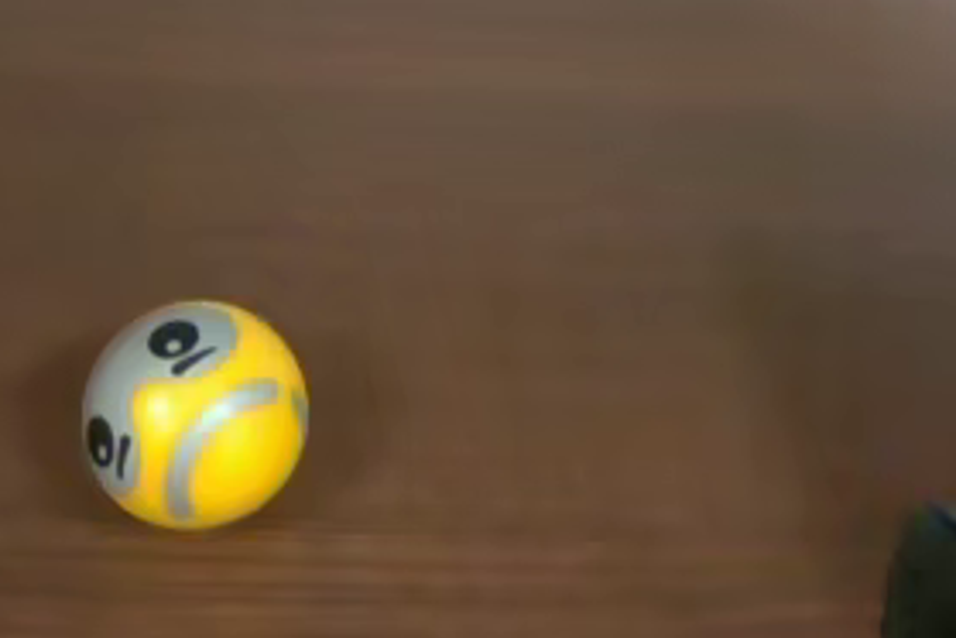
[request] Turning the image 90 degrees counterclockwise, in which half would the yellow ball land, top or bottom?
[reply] bottom
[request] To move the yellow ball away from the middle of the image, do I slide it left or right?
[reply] left
